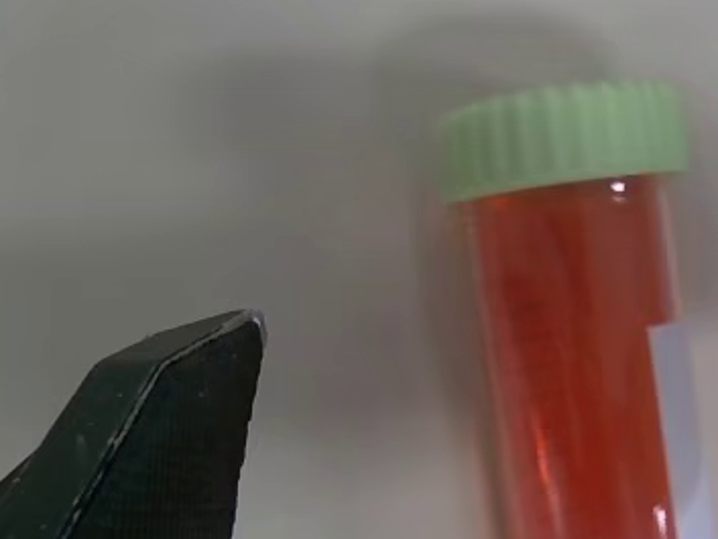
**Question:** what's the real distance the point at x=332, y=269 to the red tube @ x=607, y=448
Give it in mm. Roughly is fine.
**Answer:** Approx. 48 millimeters.

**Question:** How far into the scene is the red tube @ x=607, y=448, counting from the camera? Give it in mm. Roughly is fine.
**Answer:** Approx. 107 millimeters.

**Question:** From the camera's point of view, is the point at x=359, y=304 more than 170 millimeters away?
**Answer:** Nope.

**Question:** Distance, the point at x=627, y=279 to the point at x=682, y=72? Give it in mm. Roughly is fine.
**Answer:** Approx. 38 millimeters.

